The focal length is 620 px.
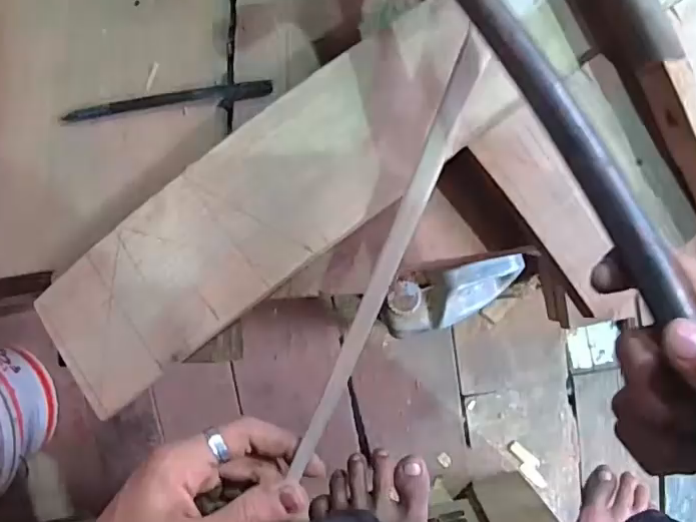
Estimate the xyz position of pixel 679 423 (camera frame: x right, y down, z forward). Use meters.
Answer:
(0.135, 0.063, 0.218)

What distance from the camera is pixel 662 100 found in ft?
0.99

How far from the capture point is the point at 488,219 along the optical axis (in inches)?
13.56

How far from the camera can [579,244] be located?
12.58 inches

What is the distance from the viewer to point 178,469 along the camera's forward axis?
11.14 inches

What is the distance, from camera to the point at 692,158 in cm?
30.1

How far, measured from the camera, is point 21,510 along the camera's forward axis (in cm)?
103.4

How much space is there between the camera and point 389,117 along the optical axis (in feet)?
1.10

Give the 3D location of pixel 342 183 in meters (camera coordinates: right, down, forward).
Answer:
(-0.003, -0.042, 0.334)

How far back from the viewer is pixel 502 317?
1008mm

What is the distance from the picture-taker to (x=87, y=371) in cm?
33.3

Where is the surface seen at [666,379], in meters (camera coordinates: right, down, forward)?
(0.126, 0.045, 0.218)
